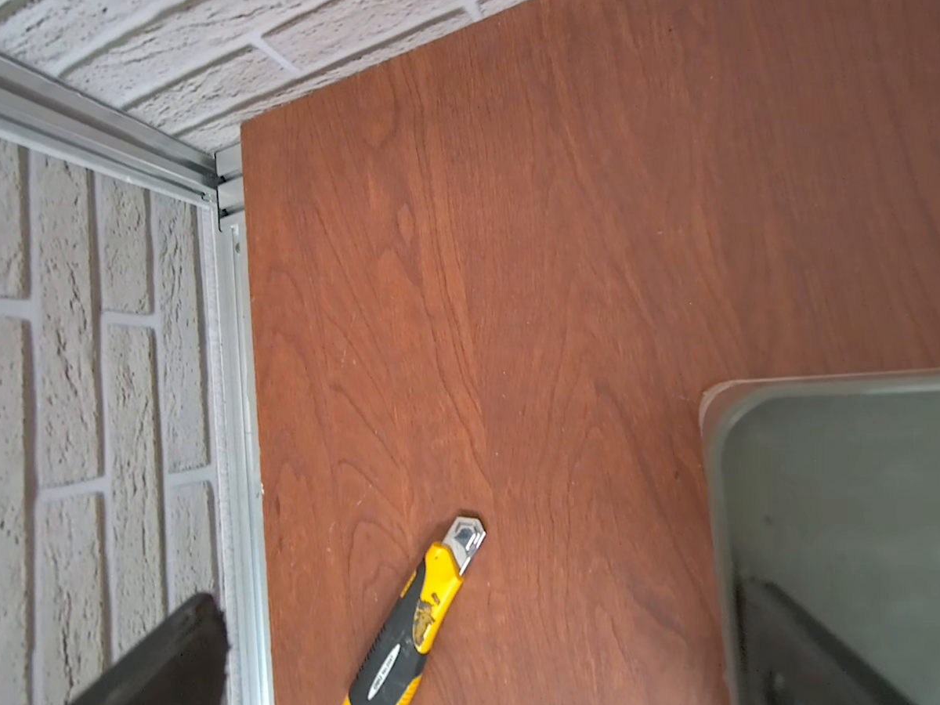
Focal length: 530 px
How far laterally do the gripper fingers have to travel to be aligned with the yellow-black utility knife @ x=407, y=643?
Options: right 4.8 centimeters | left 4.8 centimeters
left 4.8 centimeters
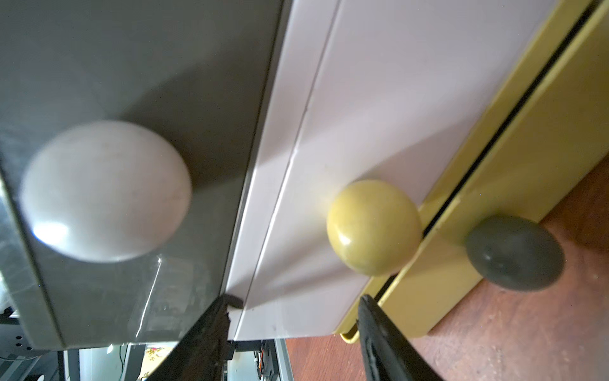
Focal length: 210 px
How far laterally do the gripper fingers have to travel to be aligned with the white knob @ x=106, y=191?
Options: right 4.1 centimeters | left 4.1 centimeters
left 4.1 centimeters
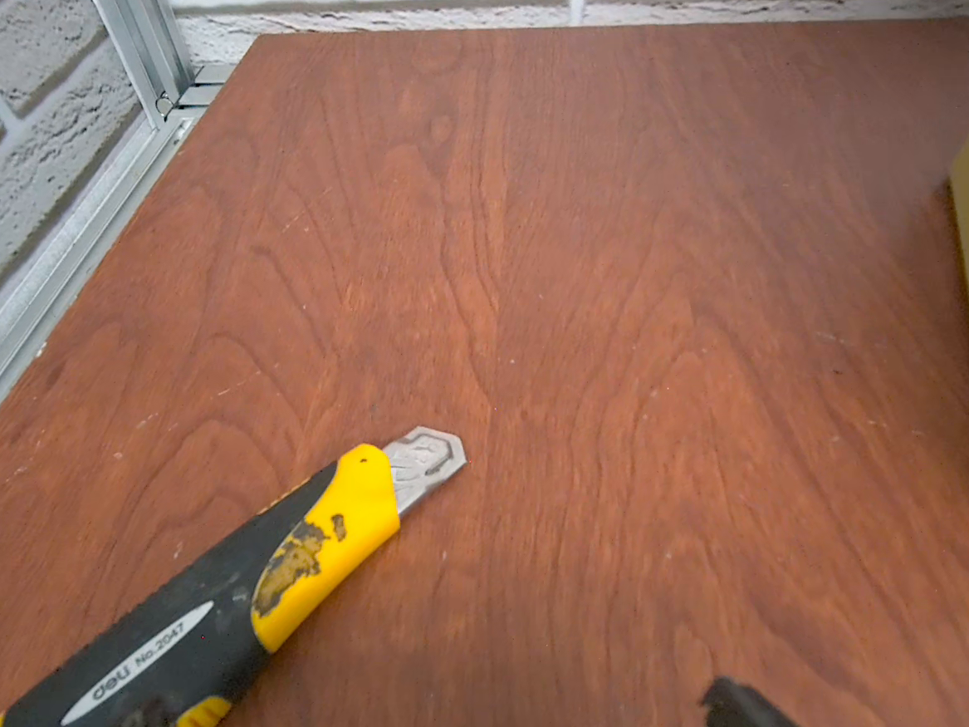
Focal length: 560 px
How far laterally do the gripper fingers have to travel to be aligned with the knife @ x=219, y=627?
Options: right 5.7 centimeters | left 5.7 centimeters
left 5.7 centimeters
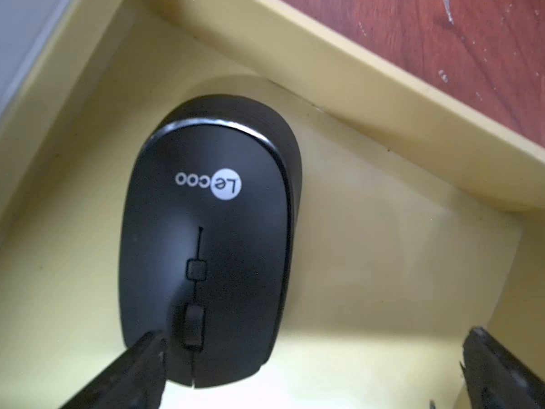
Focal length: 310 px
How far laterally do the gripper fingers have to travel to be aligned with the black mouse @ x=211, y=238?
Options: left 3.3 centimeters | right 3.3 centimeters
left 3.3 centimeters
